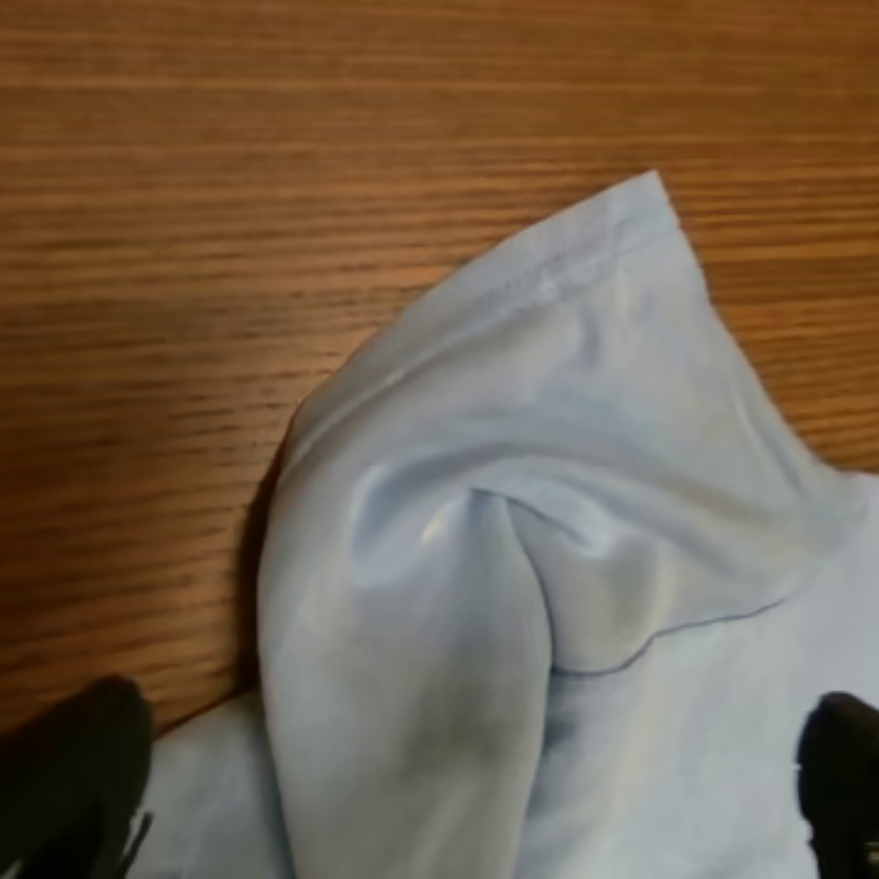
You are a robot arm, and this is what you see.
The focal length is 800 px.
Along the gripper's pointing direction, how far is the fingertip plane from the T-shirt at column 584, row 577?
Close to 3.2in.
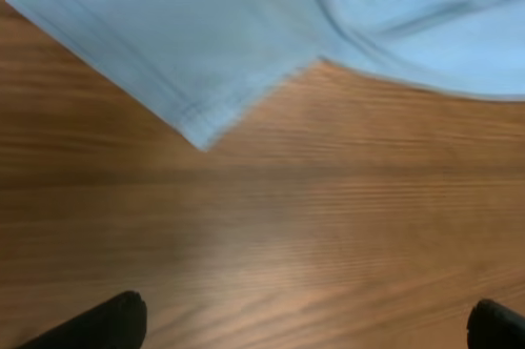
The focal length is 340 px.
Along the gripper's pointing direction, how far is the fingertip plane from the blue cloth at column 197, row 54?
Close to 4.5in.
